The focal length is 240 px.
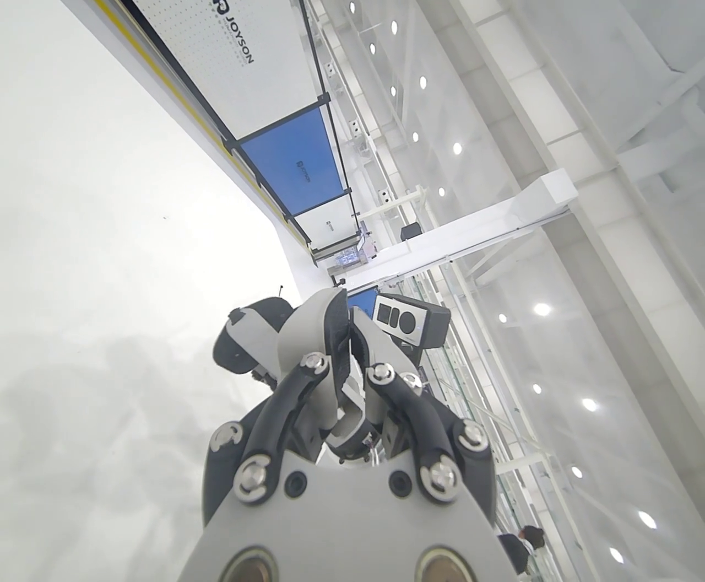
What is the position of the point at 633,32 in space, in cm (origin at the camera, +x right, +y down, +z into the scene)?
(256.5, -239.3, 220.0)

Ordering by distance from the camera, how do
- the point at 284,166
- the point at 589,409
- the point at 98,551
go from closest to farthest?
the point at 98,551 < the point at 284,166 < the point at 589,409

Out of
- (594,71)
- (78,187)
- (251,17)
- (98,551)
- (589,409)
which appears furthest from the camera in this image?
(589,409)

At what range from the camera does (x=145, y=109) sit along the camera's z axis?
303 millimetres

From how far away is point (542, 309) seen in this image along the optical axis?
11.288ft

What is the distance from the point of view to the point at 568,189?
2.531m

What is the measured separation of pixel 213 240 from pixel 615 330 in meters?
3.981

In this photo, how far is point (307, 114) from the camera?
1.743 meters

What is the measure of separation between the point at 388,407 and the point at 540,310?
4.373 metres

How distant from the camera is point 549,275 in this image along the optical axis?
3.230 m

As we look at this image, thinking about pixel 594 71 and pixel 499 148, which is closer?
pixel 594 71

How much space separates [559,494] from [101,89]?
611.9 cm

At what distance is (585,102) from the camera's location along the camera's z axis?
2651 mm

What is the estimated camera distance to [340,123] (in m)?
4.498

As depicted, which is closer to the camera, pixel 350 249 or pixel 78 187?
pixel 78 187

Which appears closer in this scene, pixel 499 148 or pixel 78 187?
pixel 78 187

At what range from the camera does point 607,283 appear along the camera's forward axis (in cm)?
269.3

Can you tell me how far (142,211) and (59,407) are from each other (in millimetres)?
185

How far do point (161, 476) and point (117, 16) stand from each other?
1.835m

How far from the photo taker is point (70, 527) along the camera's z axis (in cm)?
12.6

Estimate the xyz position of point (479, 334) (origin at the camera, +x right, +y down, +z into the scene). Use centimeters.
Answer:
(257.4, 70.2, 473.8)

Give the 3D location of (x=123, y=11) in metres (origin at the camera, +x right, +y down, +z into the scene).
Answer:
(-0.998, -1.283, 1.104)

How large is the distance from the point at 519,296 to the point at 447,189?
2.159m
